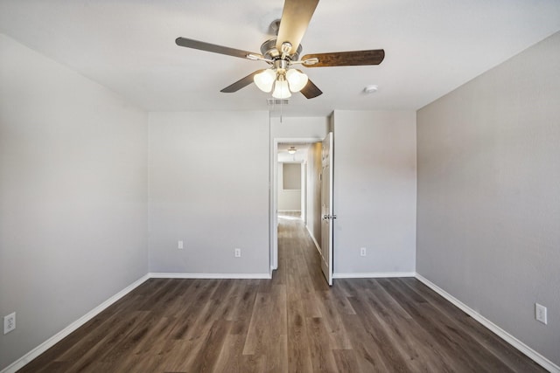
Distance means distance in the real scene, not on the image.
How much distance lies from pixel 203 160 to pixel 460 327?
347cm

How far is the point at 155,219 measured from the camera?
3047 millimetres

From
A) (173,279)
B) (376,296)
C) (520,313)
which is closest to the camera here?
(520,313)

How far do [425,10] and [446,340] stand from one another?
8.26ft

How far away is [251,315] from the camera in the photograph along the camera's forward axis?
2.13 metres

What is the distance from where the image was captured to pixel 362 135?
9.95 feet

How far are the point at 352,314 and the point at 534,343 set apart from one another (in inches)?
52.6

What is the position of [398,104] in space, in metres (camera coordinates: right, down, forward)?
(1.57, -1.09, 2.76)

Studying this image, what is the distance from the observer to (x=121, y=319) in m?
2.09

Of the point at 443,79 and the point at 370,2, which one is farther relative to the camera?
the point at 443,79

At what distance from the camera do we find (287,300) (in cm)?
241

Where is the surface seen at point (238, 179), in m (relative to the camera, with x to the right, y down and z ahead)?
(-0.61, -0.10, 3.05)

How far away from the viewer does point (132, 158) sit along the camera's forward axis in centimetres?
271

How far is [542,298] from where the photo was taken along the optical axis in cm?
157

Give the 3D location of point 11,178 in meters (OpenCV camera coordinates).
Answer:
(-1.94, -0.06, 1.51)

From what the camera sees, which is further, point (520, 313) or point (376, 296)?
point (376, 296)

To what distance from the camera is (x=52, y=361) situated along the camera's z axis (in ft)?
5.22

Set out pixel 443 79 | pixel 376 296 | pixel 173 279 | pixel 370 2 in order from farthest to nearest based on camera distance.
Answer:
1. pixel 173 279
2. pixel 376 296
3. pixel 443 79
4. pixel 370 2

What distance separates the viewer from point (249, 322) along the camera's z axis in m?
2.03

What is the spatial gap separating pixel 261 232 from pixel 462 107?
9.24 feet

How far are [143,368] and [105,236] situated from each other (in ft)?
4.74

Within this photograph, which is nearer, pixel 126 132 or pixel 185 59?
pixel 185 59

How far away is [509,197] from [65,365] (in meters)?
3.79
